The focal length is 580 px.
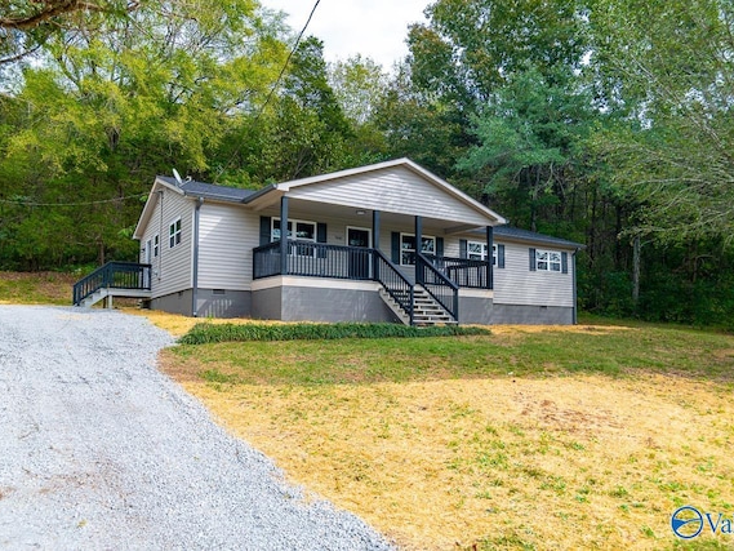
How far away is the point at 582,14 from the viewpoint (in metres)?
28.0

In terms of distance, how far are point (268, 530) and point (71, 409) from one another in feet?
11.4

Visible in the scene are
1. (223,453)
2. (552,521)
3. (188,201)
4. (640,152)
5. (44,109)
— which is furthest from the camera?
(44,109)

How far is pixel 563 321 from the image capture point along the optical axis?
22.0 metres

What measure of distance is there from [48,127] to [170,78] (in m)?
5.88

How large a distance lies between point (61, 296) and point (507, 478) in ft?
75.2

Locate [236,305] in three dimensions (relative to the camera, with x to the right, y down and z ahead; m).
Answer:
(-3.60, 0.82, 16.05)

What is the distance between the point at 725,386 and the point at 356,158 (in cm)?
2640

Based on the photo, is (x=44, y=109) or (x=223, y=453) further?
(x=44, y=109)

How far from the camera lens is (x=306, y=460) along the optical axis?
5.20m

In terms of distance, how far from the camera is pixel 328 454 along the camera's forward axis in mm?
5329

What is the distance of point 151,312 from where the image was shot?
16.6 meters

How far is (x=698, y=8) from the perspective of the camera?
1056cm

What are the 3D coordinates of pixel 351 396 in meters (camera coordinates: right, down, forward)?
(-0.20, 1.56, 7.41)

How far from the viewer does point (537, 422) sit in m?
6.31

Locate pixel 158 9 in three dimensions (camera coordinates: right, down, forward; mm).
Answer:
(-2455, -3127, 6846)

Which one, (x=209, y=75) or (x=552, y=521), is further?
(x=209, y=75)

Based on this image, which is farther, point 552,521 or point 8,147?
point 8,147

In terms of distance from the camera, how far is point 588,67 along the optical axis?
22.4m

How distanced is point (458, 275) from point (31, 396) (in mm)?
13446

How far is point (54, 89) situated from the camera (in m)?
26.0

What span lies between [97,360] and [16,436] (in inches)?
137

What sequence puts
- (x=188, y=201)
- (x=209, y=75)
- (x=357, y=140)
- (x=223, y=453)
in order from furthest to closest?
(x=357, y=140), (x=209, y=75), (x=188, y=201), (x=223, y=453)
